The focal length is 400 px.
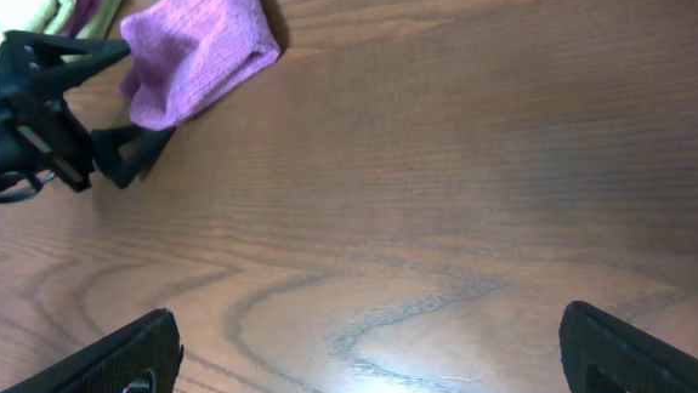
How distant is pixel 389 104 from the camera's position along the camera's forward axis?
0.282 m

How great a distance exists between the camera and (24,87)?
0.271m

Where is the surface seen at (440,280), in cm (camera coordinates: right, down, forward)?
(5.5, 5.1, 23.6)

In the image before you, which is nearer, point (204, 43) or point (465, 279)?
point (465, 279)

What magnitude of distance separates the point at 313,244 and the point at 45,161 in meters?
0.224

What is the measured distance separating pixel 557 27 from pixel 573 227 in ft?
0.410

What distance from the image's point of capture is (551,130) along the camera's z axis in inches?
8.85

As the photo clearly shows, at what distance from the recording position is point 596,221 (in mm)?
204

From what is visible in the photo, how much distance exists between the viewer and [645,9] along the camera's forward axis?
0.707ft

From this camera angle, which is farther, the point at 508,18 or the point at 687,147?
the point at 508,18

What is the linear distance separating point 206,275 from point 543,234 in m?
0.253

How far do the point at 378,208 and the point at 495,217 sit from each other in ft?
0.251

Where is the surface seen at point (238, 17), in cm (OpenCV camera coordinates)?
(-9.4, -15.3, 33.6)

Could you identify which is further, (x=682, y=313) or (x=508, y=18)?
(x=508, y=18)

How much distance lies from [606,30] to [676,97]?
2.18 inches

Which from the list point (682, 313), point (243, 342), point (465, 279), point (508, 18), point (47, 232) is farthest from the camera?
point (47, 232)

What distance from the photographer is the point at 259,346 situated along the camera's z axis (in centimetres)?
28.6

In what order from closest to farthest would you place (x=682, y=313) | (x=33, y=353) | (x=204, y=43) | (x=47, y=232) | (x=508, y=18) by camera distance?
(x=682, y=313) → (x=508, y=18) → (x=204, y=43) → (x=33, y=353) → (x=47, y=232)

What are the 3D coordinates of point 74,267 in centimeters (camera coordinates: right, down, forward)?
(-28.5, 7.4, 41.5)

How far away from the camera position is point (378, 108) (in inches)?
11.23

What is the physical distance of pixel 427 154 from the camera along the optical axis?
0.848 ft

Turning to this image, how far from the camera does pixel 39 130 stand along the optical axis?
0.292 meters

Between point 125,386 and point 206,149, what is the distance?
30.7 cm
